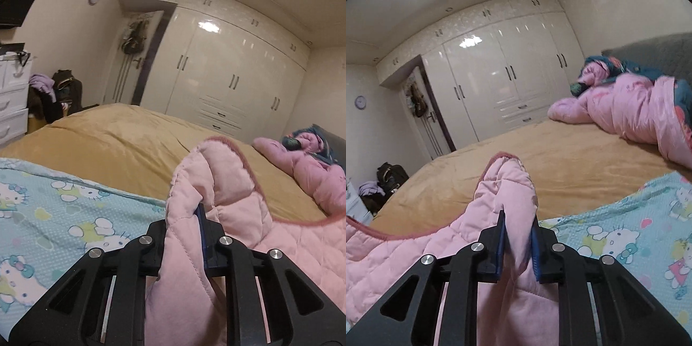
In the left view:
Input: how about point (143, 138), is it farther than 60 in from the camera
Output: nope
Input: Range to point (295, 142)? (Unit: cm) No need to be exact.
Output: approx. 111 cm
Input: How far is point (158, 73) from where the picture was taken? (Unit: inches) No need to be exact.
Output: approx. 79 in
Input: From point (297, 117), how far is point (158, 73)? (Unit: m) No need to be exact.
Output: approx. 2.31 m
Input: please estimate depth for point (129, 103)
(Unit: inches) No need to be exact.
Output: approx. 96 in
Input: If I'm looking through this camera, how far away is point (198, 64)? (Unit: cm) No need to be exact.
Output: approx. 193 cm
